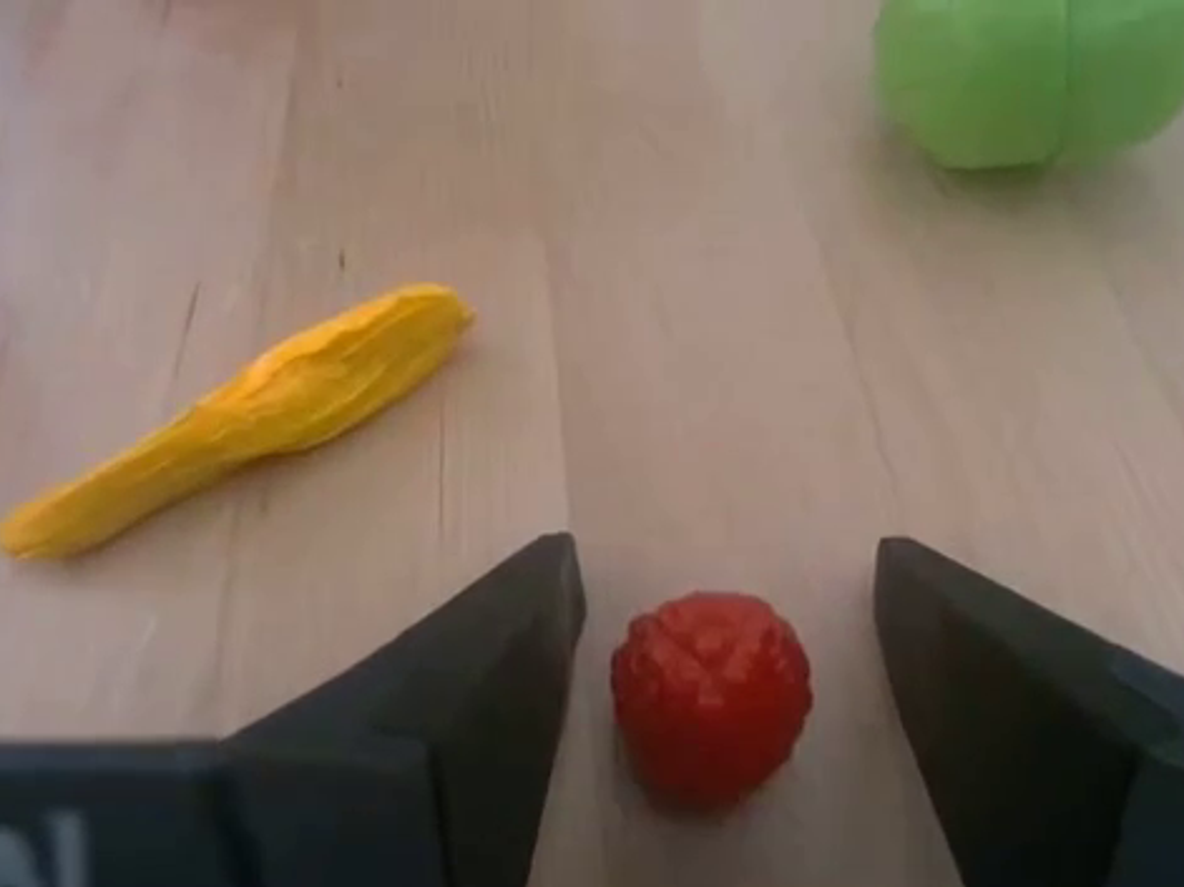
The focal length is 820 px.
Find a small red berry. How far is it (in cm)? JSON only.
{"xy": [712, 697], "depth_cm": 8.7}
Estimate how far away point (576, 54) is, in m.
0.167
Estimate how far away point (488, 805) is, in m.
0.070
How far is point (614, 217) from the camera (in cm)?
14.4
